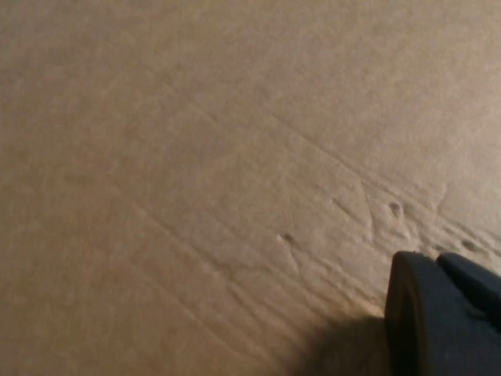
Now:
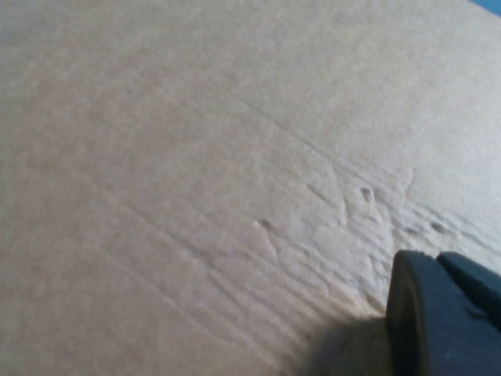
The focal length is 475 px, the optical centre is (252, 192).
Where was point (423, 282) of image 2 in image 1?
on the gripper
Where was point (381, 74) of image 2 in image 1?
[419, 84]
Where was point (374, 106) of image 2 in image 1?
[409, 119]
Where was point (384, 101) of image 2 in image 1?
[420, 113]
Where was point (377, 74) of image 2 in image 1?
[414, 85]
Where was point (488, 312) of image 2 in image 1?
on the gripper
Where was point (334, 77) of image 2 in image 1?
[369, 89]
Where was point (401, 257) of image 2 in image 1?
on the gripper
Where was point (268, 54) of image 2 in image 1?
[301, 67]
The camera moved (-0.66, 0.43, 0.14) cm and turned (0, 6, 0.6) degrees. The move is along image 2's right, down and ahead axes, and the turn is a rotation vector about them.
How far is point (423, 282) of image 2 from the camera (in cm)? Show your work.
Match in image 1: it moves with the camera, so can't triangulate
Estimated depth: about 9.6 cm
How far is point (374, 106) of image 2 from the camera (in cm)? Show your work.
Match in image 1: (409, 119)
Lens distortion: small
With the camera's turn undone = (409, 119) rotated by (0, -6, -0.6) degrees = (355, 120)
Shift in x = 355 - 374 = -19 px
Pixels from centre = 355 - 252 = 103 px
Depth = (focal length * move right - pixels from centre * move ahead) / shift = (475 * (-0.66) - 103 * 0.14) / (-19) = (-313.5 - 14.42) / (-19) = -327.92 / (-19) = 17.3 cm
